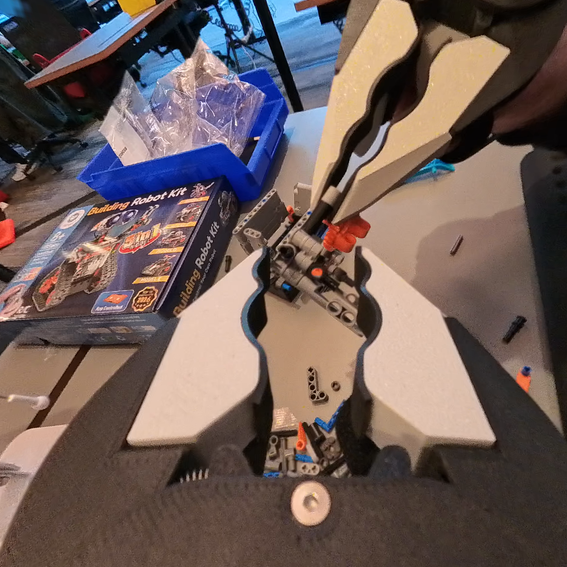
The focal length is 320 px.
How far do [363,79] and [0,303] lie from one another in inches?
21.70

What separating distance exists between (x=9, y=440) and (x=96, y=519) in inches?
18.40

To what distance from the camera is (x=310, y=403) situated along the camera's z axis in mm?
275

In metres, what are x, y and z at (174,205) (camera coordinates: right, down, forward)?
(-0.144, -0.107, 0.450)

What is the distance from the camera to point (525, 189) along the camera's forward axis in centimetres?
30.0

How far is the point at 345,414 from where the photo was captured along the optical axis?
252mm

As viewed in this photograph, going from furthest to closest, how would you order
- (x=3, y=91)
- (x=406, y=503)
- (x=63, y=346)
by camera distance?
(x=3, y=91) > (x=63, y=346) > (x=406, y=503)

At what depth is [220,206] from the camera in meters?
0.44

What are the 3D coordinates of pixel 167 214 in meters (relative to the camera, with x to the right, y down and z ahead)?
(-0.151, -0.092, 0.440)

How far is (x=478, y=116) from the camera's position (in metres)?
0.13

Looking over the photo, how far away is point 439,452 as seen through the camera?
0.188 ft

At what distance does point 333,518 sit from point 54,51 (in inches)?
135.29

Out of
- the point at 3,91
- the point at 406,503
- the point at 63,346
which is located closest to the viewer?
the point at 406,503

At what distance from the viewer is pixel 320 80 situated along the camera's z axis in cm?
237.6

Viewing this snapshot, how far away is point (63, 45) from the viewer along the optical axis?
99.84 inches

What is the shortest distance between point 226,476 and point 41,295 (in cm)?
48.8

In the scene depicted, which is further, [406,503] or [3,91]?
[3,91]

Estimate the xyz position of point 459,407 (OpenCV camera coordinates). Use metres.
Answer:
(0.038, 0.027, 0.064)

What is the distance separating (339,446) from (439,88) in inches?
9.45

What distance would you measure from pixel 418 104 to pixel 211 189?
0.35 m

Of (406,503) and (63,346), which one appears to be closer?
(406,503)

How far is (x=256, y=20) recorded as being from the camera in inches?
142.63
